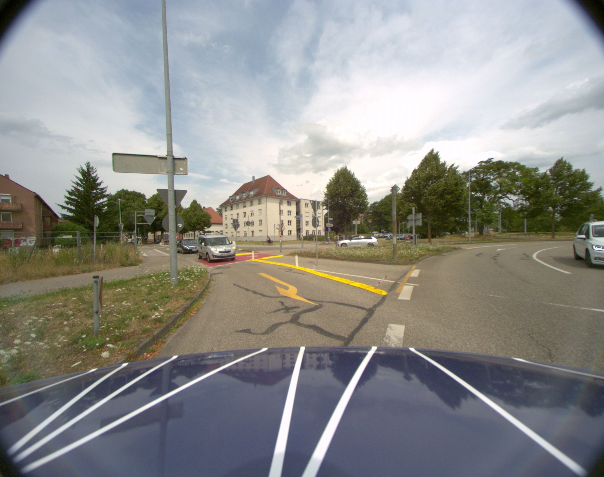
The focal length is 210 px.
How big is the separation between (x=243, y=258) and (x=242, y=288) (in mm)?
9809

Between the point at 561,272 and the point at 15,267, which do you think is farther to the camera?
the point at 15,267

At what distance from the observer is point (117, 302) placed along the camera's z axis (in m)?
5.46

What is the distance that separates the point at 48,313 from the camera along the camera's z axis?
4.82m

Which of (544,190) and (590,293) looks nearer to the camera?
(590,293)

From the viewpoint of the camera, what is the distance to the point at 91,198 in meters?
44.6

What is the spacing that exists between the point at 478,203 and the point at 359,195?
24.8 m

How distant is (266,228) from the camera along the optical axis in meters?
53.5

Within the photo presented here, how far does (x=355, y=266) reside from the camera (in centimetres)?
1137

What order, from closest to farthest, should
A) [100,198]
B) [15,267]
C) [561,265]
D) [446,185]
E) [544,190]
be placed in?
[15,267] < [561,265] < [446,185] < [544,190] < [100,198]

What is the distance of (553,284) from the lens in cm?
646

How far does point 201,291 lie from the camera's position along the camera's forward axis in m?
6.40

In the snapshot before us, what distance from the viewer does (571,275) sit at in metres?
7.54

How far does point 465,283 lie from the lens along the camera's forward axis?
22.9 ft

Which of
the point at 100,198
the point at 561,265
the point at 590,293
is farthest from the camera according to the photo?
the point at 100,198

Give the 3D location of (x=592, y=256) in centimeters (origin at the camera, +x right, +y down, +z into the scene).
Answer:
(1003, 54, 734)

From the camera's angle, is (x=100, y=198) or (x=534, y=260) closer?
(x=534, y=260)

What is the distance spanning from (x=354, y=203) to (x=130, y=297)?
99.9 ft

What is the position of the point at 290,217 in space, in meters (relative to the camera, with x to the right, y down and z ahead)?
(-3.57, -6.49, 58.96)

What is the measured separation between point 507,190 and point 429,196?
61.9 ft

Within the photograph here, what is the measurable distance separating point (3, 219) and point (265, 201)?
42.3 meters

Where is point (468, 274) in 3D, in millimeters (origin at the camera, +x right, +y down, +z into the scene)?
(6513, 1325, 8349)

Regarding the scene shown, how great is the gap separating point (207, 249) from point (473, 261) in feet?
52.9
